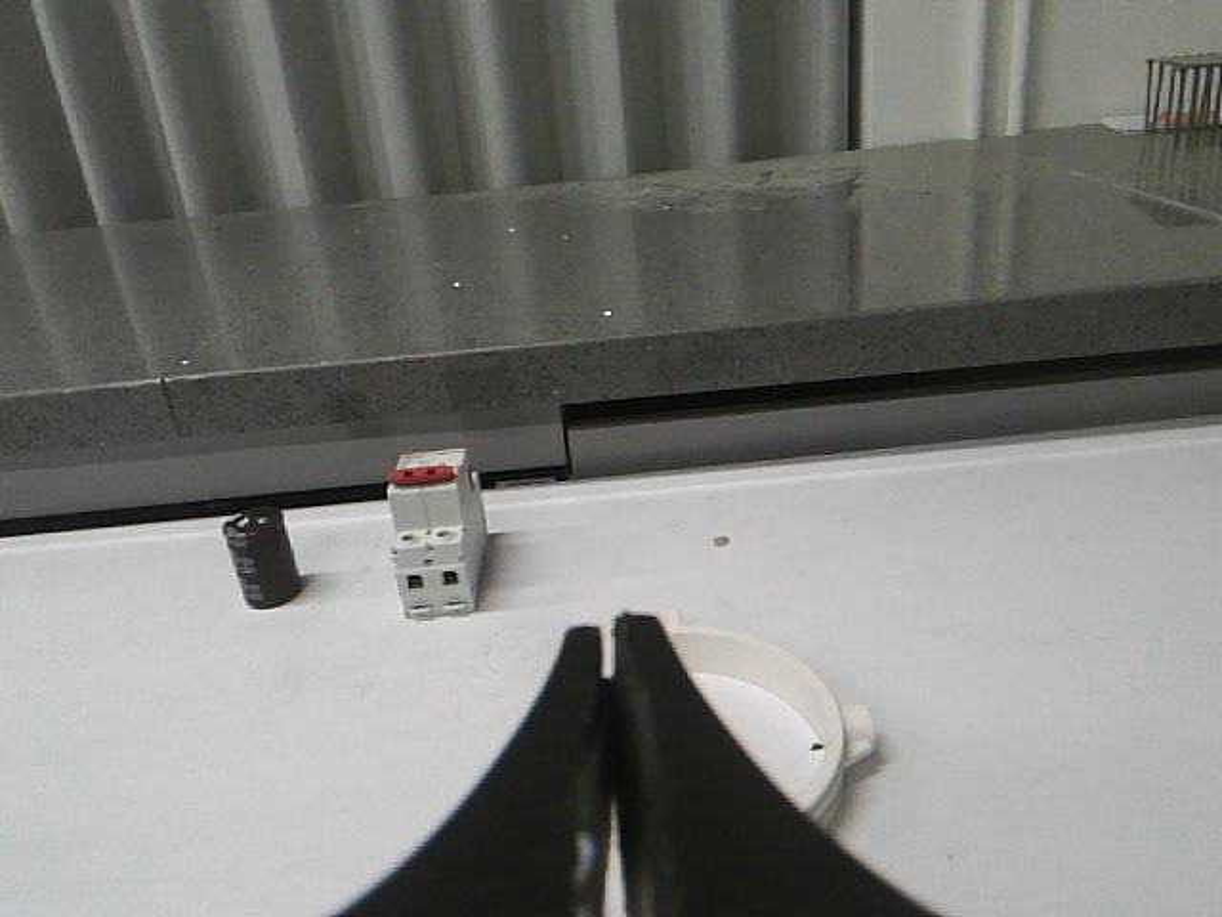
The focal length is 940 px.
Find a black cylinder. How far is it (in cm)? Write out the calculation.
Pixel: (256, 535)
Edges: (248, 510), (279, 604)
Span in the image = √((279 - 248)² + (604 - 510)²) = 99 px
Actual span ≈ 5.3 cm
Depth = focal length · actual span / span in the image = 940 · 5.3 / 99 = 50.3 cm
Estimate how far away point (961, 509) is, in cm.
52.1
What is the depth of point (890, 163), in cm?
97.5
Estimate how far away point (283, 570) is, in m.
0.499
